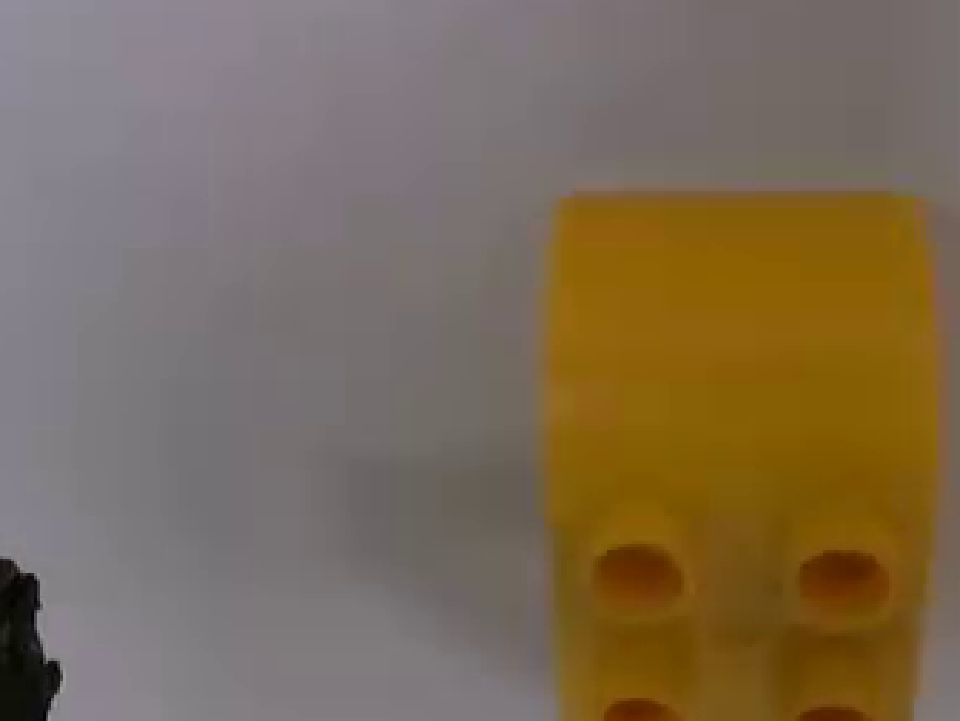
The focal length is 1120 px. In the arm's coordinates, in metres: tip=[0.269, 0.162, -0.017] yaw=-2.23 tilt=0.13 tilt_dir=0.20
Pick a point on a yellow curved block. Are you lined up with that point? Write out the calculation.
Yellow curved block: at (742, 485)
Where the gripper would land: (584, 619)
Offset right in the picture ~ 0.013 m
Offset up in the picture ~ 0.016 m
Picture right, in the arm's axes = (cos(yaw), sin(yaw)) = (cos(-2.23), sin(-2.23)) = (-0.612, -0.790)
Picture up, in the arm's axes = (-sin(yaw), cos(yaw)) = (0.790, -0.612)
Move = offset right * picture right + offset up * picture up = 0.013 * (-0.612, -0.790) + 0.016 * (0.790, -0.612) = (0.005, -0.020) m
Target = tip + move = (0.269, 0.162) + (0.005, -0.020) = (0.274, 0.142) m
Length of the move = sqrt(0.005**2 + (-0.020)**2) = 0.021 m
Lined up (within 0.02 m)? 0.021 >= 0.02, so no
